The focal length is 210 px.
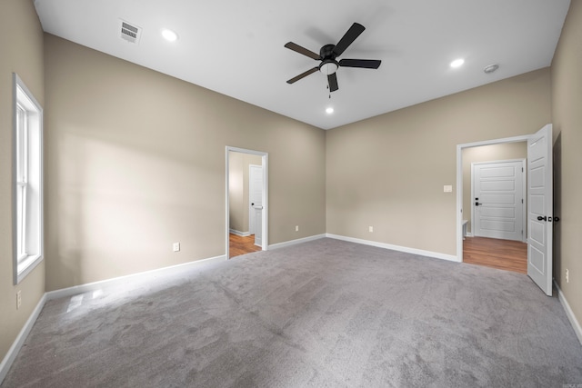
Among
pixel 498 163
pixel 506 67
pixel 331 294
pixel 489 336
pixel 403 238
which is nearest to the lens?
pixel 489 336

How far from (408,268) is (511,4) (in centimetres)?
332

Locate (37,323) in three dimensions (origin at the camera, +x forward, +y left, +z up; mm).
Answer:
(1955, 2338, -1200)

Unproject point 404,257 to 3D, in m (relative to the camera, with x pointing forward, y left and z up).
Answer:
(3.99, -2.13, -1.20)

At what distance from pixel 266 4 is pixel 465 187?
666 centimetres

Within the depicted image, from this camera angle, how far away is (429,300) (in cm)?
241

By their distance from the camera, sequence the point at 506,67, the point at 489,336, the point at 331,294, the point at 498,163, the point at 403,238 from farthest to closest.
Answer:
the point at 498,163 → the point at 403,238 → the point at 506,67 → the point at 331,294 → the point at 489,336

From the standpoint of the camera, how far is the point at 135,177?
2930 mm

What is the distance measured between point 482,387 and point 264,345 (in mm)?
1450

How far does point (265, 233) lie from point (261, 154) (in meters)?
1.66

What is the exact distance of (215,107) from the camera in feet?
12.2

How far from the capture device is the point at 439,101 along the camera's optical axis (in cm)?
394

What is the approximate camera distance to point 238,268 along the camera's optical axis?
3.43 metres

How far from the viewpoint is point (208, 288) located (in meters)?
2.71

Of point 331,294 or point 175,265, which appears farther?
point 175,265

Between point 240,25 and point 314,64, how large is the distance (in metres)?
1.11

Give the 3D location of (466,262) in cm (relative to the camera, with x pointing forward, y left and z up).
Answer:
(371, -306, -119)

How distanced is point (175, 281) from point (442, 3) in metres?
4.36

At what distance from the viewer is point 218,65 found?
2.98m

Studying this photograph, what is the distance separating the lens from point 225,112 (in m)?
3.86

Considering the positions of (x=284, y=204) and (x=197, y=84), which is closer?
(x=197, y=84)

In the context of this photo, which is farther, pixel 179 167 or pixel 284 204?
pixel 284 204

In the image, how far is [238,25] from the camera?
228 cm
